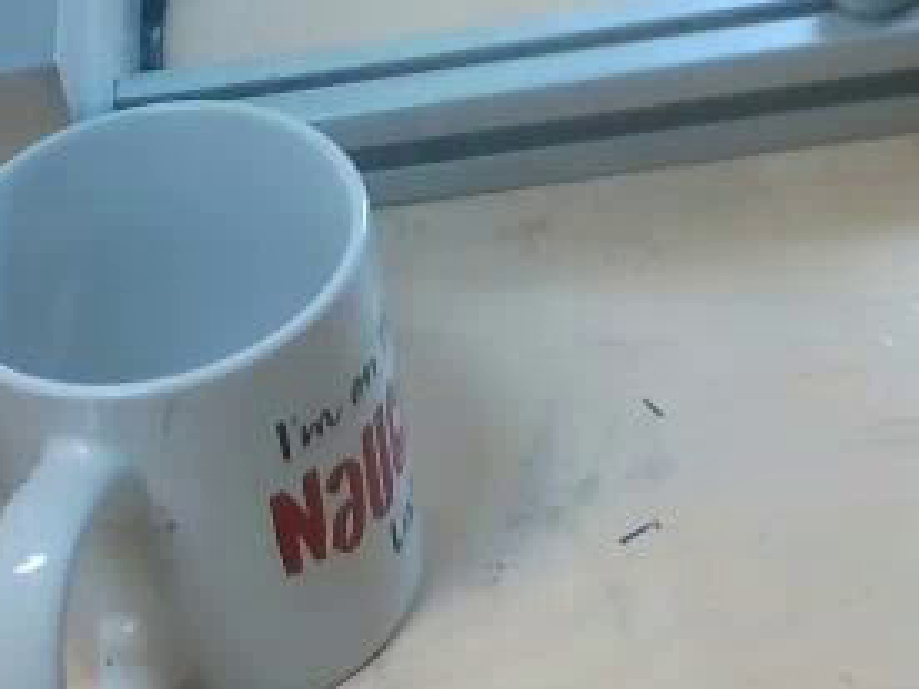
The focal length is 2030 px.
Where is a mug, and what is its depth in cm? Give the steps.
Location: (208, 507)
Endpoints: (5, 475), (407, 419)
Size in the image = sqrt((407 - 5)^2 + (475 - 419)^2) = 406 px
Real size ≈ 7.8 cm
Distance from the camera = focal length * real size / size in the image = 2030 * 7.8 / 406 = 39.0 cm
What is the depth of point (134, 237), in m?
0.406
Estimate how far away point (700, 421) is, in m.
0.444
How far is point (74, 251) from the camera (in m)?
0.401
